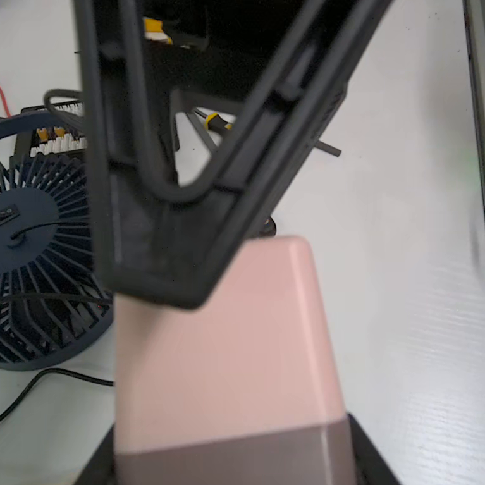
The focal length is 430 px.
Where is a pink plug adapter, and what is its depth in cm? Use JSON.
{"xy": [221, 372], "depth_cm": 7.9}
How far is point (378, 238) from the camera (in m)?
0.33
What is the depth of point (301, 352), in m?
0.08
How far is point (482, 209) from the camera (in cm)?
33.9
